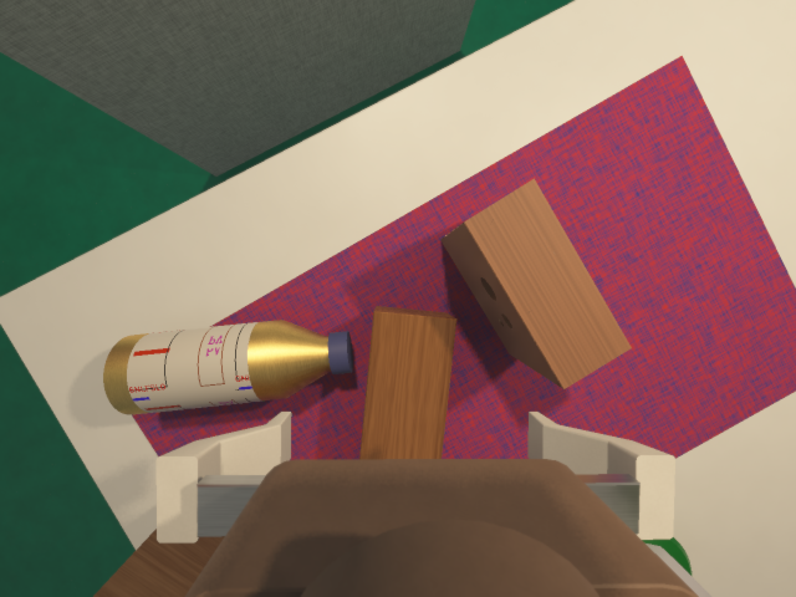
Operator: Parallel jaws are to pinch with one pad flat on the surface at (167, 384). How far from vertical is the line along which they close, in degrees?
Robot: 8°
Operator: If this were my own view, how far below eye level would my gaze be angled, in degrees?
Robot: 86°
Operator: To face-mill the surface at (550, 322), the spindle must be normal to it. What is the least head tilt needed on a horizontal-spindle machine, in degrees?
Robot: 90°
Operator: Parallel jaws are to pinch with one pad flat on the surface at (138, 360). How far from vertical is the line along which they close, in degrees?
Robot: 30°
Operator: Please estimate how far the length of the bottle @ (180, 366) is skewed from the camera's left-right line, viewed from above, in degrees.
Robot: 6°
